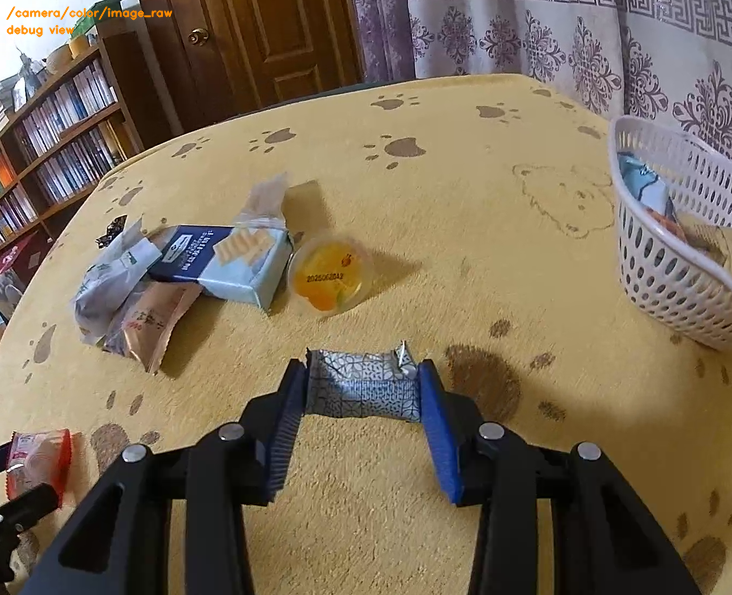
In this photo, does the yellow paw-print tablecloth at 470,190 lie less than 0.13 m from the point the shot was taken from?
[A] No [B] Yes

A

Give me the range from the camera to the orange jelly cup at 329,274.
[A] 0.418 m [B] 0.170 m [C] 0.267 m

B

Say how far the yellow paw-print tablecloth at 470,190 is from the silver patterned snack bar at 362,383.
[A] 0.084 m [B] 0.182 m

B

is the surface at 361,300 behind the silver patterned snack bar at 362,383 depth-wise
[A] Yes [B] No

A

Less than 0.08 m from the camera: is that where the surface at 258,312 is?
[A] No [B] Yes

A

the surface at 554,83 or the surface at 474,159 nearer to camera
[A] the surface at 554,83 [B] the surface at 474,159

B

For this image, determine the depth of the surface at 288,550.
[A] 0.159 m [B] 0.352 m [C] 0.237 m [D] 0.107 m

D

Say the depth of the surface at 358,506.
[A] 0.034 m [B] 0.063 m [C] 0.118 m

C

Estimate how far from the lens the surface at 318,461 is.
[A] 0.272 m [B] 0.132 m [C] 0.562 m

B

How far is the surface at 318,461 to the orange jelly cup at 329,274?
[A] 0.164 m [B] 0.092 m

B

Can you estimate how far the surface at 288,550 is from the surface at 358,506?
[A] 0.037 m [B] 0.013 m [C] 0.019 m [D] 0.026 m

A

